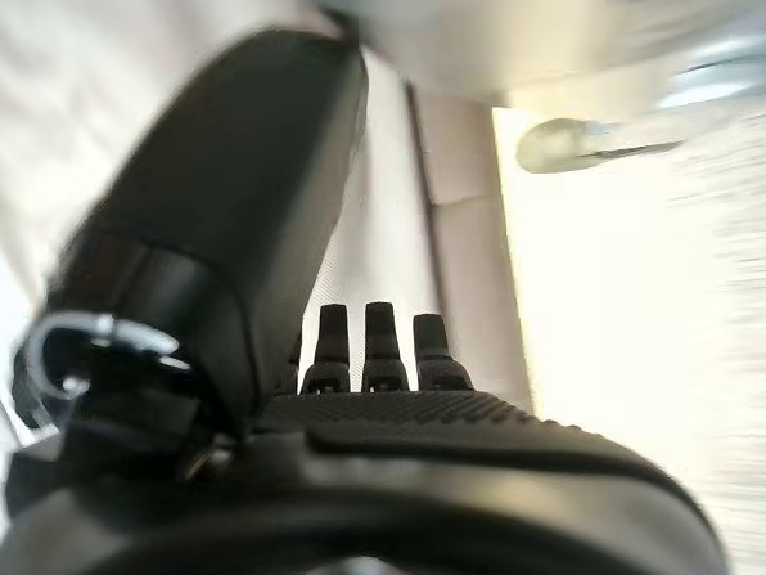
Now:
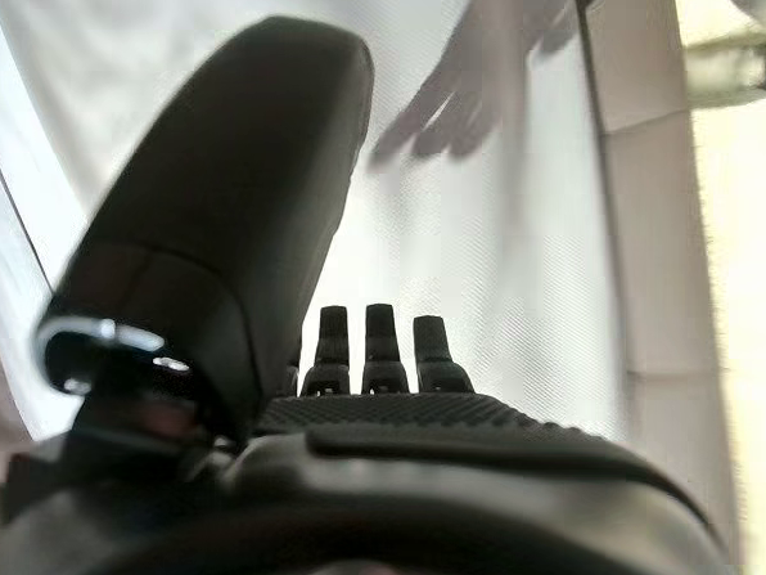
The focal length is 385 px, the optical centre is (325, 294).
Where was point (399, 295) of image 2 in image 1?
hidden
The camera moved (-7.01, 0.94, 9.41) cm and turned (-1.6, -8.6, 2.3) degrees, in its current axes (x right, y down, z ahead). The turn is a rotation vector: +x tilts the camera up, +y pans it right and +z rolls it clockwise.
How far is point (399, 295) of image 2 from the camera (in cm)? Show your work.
Match in image 1: hidden, so can't triangulate
Depth by eye ~ 28.9 cm
